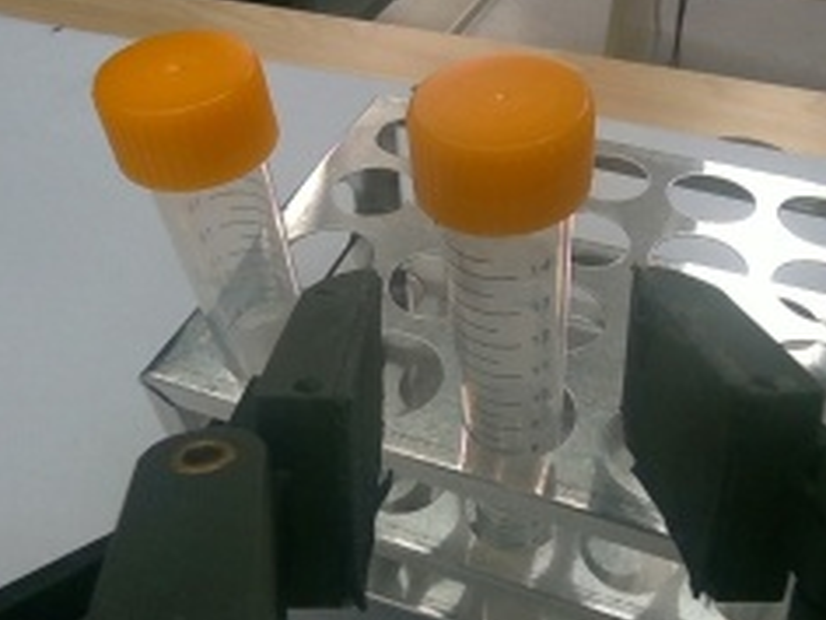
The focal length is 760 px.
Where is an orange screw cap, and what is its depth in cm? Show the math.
Pixel: (498, 120)
Edges: (411, 145), (593, 145)
Apparent size = 593 - 411 = 182 px
Actual size ~ 1.9 cm
Depth = focal length * actual size / apparent size = 760 * 1.9 / 182 = 7.9 cm
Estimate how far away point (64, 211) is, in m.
0.28
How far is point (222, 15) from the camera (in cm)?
44.4
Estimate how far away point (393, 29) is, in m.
0.43
